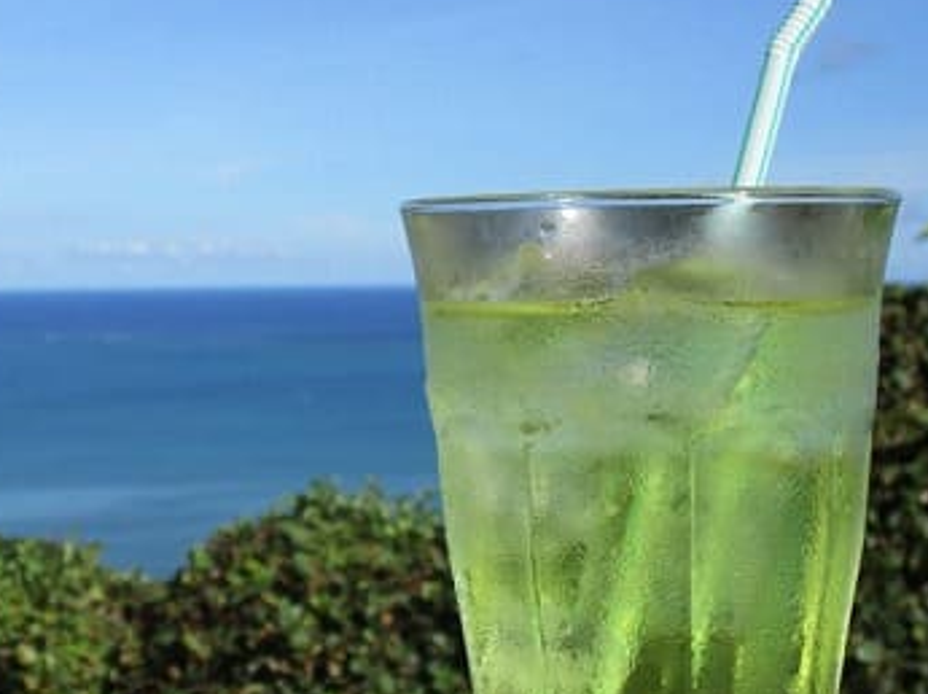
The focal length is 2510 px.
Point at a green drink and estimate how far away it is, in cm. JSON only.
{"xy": [652, 531], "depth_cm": 43.1}
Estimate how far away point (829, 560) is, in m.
0.445
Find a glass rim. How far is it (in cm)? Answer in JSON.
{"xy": [660, 197], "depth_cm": 42.1}
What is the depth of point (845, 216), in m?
0.434
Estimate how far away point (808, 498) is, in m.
0.439
